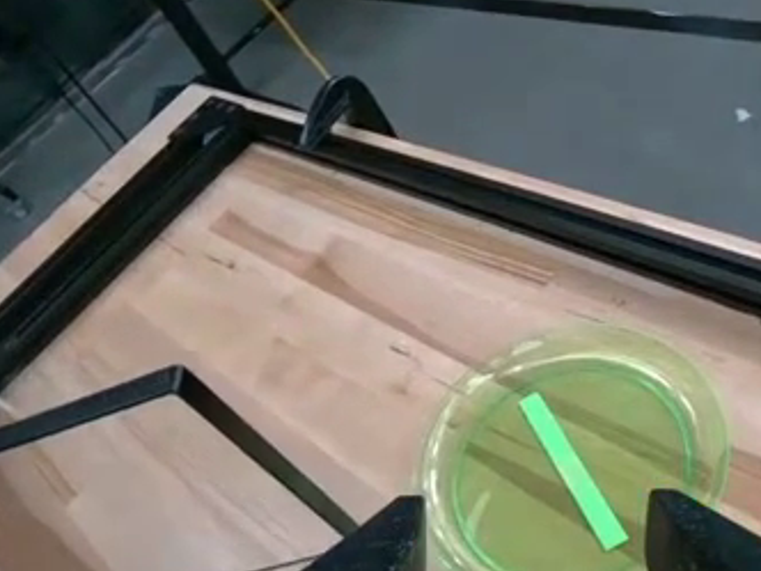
Input: Relative to the TCP, is the translucent green plate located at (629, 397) off to the right? (Y/N)
Output: Y
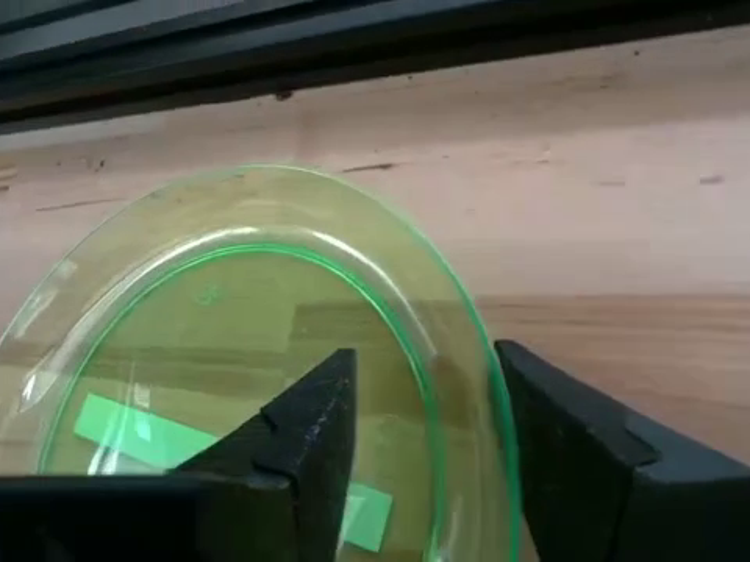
Input: Relative to the TCP, is the translucent green plate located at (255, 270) off to the right? (Y/N)
Output: N
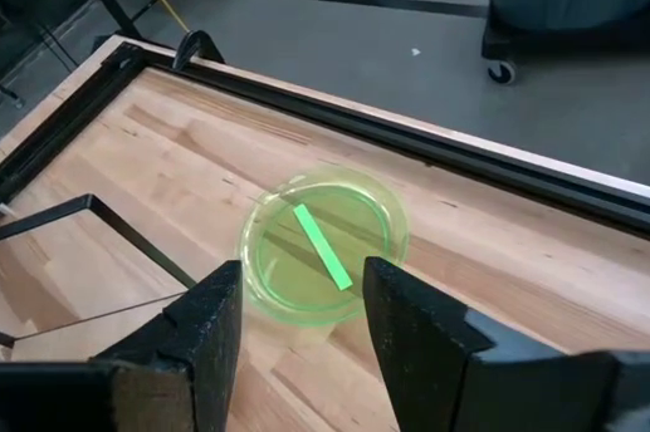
Input: Relative to the TCP, is the translucent green plate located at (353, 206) off to the right? (Y/N)
Output: Y
